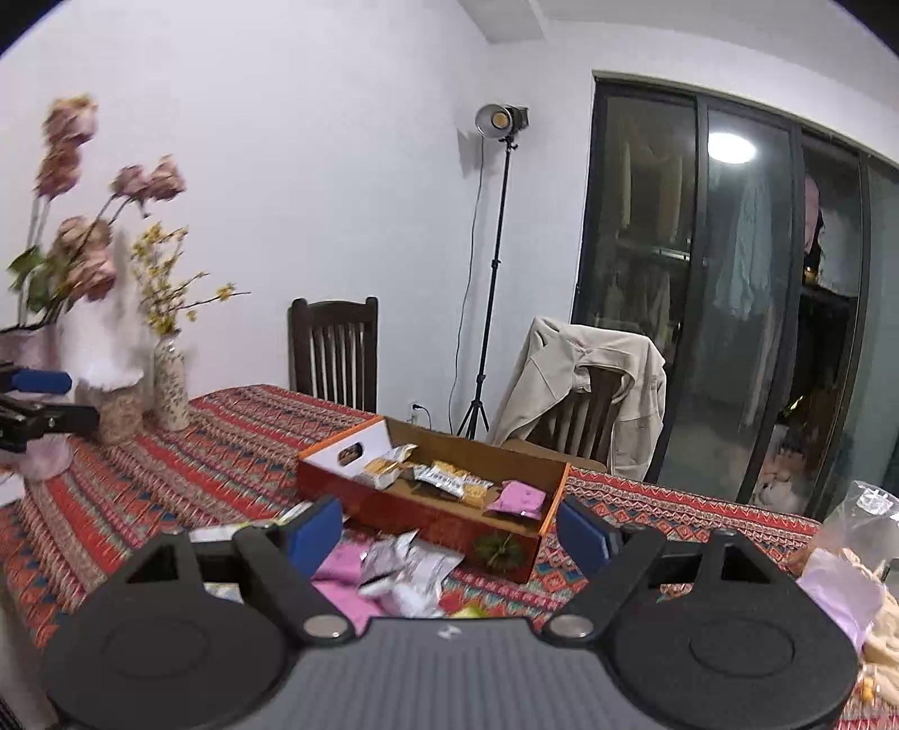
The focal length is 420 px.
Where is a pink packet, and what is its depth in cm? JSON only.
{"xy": [520, 497], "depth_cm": 58.5}
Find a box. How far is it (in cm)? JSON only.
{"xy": [498, 543], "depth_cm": 42.8}
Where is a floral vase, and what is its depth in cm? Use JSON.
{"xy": [169, 383], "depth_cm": 64.8}
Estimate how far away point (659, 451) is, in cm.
200.7
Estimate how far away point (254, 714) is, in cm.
3.5
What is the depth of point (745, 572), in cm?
6.9
